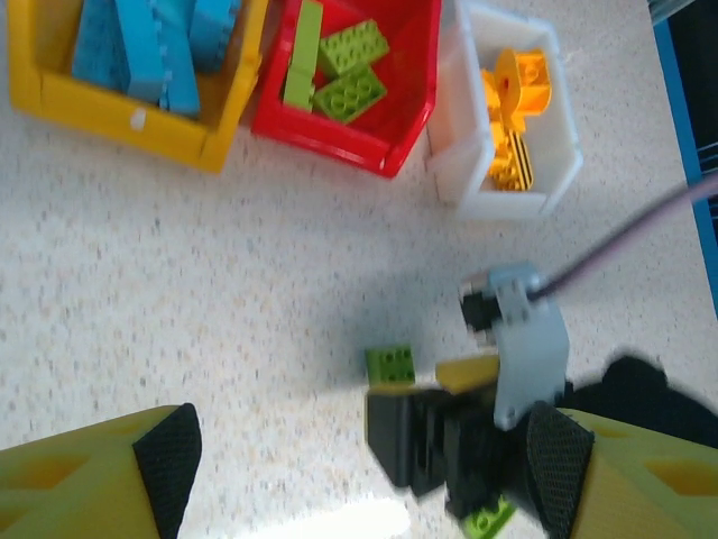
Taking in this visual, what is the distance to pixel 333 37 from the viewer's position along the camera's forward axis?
361 millimetres

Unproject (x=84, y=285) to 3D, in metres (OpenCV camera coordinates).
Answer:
(-0.172, 0.011, 0.271)

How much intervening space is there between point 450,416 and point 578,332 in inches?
12.47

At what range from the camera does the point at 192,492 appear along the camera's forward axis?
27.8cm

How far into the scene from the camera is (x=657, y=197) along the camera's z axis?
0.591 meters

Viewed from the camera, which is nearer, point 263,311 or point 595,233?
point 263,311

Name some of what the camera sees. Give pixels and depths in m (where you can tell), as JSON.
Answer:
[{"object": "red bin", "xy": [336, 127], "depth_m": 0.322}, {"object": "white bin", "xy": [482, 180]}, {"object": "yellow bin", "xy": [135, 107], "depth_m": 0.261}, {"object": "small green square lego", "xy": [390, 362], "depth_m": 0.335}]

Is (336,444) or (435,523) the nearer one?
(336,444)

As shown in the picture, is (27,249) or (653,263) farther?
(653,263)

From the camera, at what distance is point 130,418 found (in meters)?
0.082

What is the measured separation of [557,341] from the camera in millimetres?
221

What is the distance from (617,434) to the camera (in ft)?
0.245

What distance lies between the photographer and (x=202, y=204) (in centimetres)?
31.2

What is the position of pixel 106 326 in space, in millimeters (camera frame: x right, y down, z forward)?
(-159, 36, 272)

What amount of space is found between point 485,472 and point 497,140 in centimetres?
30.1

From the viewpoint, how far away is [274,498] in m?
0.300

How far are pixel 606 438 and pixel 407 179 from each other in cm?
34.6

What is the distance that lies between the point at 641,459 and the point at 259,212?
11.75 inches
